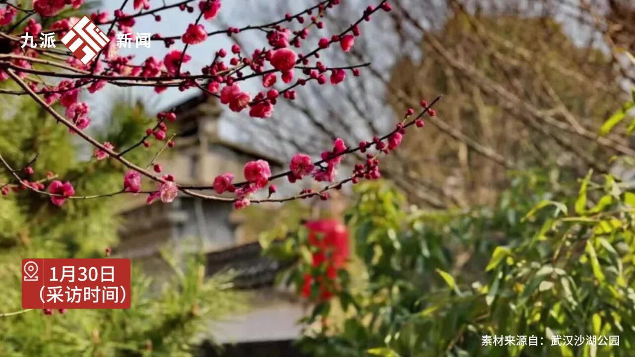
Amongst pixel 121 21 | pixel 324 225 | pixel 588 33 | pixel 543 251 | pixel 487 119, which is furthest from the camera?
pixel 487 119

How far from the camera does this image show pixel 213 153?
6164 mm

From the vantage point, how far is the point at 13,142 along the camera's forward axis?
7.28 feet

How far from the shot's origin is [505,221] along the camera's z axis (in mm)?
2510

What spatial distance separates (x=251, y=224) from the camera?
9984 mm

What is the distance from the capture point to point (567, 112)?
2.93m

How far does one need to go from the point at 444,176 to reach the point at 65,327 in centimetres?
491

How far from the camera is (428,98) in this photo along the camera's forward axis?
5.25 metres

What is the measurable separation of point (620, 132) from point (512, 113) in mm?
896

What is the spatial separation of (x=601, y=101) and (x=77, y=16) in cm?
286

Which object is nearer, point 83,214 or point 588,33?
point 83,214

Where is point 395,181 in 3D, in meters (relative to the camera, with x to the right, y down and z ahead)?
(0.33, 0.01, 3.68)

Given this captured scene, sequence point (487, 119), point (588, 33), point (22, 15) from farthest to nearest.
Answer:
point (487, 119), point (588, 33), point (22, 15)

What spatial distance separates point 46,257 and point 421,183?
1.83 meters

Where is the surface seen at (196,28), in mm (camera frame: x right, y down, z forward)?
(-150, -185, 1061)

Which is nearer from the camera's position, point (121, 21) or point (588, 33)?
point (121, 21)

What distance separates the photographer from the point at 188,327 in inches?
90.5

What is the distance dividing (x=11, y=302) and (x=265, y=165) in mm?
1200

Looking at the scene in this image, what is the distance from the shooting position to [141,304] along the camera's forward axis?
2.26m

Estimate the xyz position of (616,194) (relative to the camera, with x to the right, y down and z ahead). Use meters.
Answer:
(0.59, 0.03, 1.70)

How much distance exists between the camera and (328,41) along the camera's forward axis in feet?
3.46

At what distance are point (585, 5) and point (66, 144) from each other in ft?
5.19

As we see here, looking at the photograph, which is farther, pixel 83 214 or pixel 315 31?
pixel 315 31
